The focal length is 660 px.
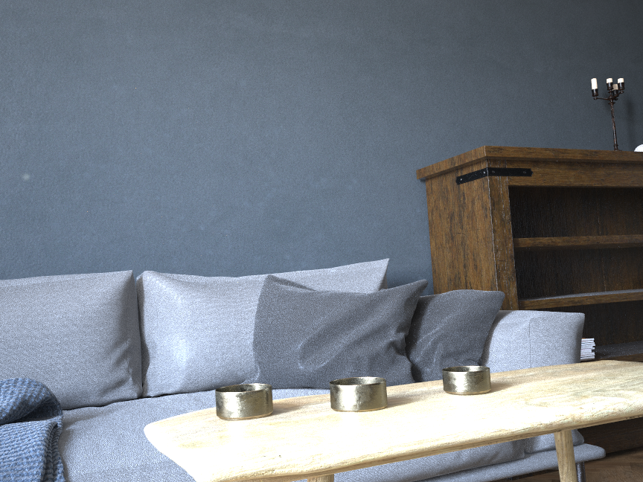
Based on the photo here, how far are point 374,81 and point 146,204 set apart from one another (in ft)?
3.52

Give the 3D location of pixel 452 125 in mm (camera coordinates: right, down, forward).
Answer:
(563, -499, 2855)

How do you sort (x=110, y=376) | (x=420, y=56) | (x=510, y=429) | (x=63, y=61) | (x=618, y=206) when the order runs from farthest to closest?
(x=618, y=206)
(x=420, y=56)
(x=63, y=61)
(x=110, y=376)
(x=510, y=429)

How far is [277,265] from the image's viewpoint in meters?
2.47

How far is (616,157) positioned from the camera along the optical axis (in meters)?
2.58

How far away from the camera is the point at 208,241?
2.37 m

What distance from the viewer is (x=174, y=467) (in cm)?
135

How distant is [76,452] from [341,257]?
4.65ft

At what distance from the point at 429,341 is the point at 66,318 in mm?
1010

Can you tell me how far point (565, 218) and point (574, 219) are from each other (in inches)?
2.1

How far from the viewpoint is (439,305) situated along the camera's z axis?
1.95m

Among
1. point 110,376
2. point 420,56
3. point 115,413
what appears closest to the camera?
point 115,413

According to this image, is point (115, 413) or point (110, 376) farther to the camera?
point (110, 376)

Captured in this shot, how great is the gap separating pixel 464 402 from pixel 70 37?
1.98 m

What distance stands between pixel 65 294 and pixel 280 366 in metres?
0.64

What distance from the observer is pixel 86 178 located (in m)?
2.22

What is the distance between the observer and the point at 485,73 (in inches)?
116

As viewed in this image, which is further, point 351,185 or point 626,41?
point 626,41

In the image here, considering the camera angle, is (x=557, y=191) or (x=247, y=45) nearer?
(x=247, y=45)

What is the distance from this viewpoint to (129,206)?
2272 mm

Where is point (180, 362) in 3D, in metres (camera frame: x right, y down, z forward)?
(-0.41, 0.36, 1.92)

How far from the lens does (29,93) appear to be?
2177mm

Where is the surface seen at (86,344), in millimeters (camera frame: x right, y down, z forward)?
(-650, 287, 1817)
